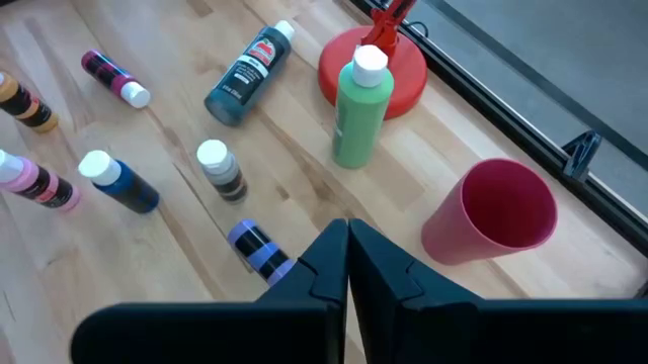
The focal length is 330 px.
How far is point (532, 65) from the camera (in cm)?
156.4
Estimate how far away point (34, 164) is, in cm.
32.2
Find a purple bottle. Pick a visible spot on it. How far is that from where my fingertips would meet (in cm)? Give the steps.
Where the fingertips would meet: at (353, 235), depth ≈ 10.9 cm
Purple bottle: at (257, 247), depth ≈ 33.0 cm
Forward = object depth − fingertip depth = 33.0 − 10.9 = 22.1 cm
Right of the fingertips ≈ -7.5 cm
Down from the fingertips ≈ 5.1 cm
Distance = √(forward² + right² + down²) = √(22.1² + (-7.5)² + 5.1²) = 23.9 cm
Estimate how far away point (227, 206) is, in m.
0.381
